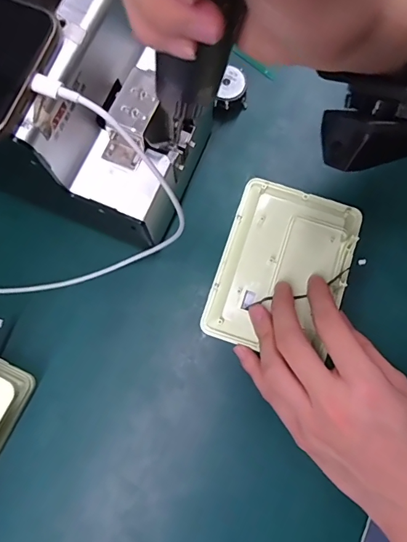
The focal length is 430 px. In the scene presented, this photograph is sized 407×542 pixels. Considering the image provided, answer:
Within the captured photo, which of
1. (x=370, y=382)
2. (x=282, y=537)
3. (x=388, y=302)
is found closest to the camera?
(x=370, y=382)

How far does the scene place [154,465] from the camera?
0.320 meters

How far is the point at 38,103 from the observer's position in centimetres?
22.2

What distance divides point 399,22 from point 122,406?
0.296 m

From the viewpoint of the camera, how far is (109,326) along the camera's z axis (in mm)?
344

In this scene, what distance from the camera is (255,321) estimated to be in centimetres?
32.3

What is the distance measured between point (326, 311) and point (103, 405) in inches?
7.08

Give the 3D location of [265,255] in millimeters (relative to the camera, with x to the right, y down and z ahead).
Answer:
(49, -12, 337)

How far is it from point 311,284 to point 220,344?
8.5 cm

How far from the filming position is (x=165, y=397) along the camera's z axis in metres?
0.332

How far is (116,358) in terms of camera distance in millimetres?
338

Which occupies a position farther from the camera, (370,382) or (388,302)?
(388,302)

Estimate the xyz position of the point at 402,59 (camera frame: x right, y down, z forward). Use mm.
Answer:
(95, -101, 198)

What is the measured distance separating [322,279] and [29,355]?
234 millimetres

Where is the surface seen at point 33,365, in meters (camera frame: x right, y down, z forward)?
(-0.132, 0.074, 0.340)

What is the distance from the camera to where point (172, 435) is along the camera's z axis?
0.324m

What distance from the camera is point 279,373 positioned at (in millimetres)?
293

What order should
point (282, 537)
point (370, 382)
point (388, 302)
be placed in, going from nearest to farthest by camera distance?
point (370, 382) < point (282, 537) < point (388, 302)

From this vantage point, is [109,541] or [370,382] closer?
[370,382]

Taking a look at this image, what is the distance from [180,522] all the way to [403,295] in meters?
0.243

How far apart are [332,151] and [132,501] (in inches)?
10.81

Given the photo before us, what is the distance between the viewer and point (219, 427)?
32.8 cm
